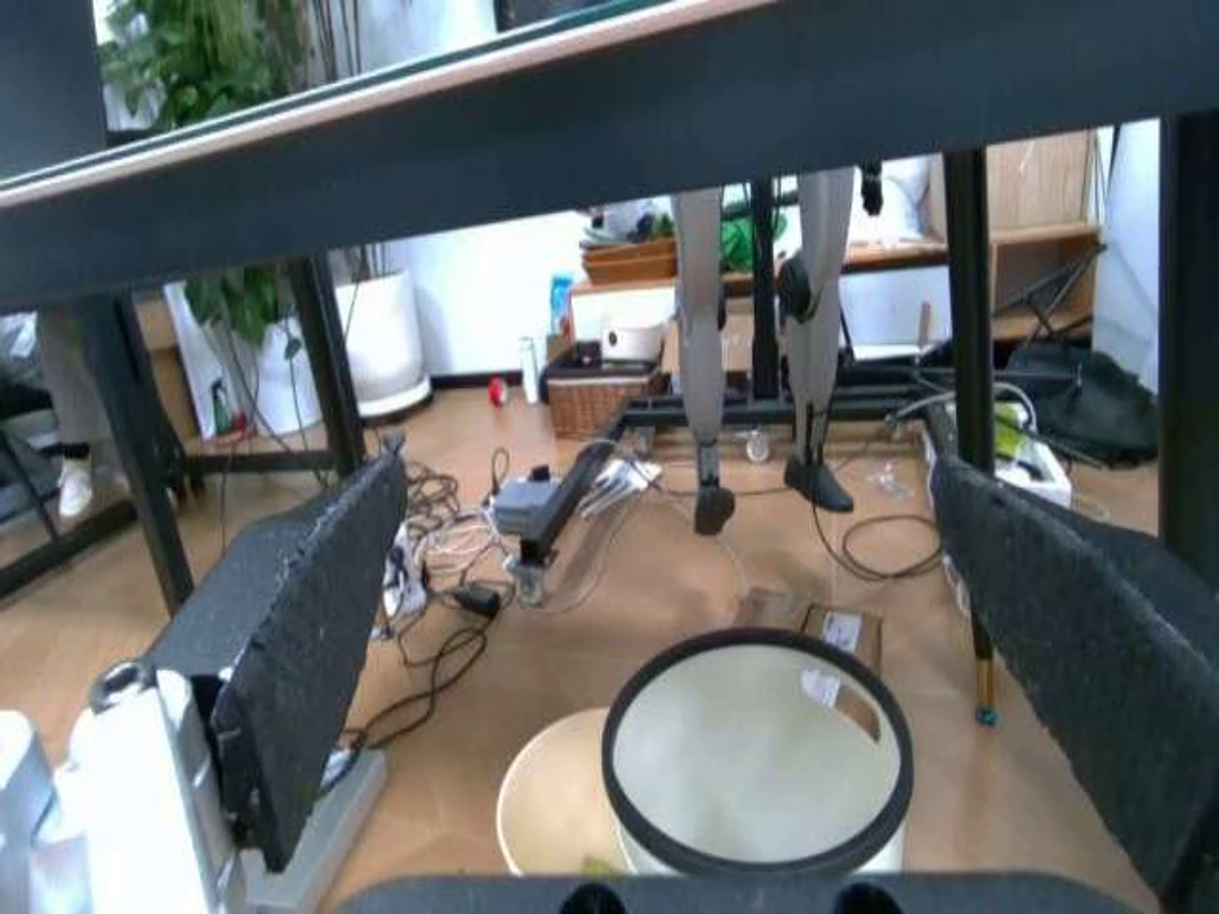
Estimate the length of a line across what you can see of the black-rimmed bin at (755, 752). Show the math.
True size ≈ 23.0 cm
Edge pixels: (602, 752), (911, 752)
Size in the image = 911 − 602 = 309 px
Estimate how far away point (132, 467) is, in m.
1.428
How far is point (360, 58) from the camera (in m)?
2.850
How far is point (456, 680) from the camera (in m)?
1.324
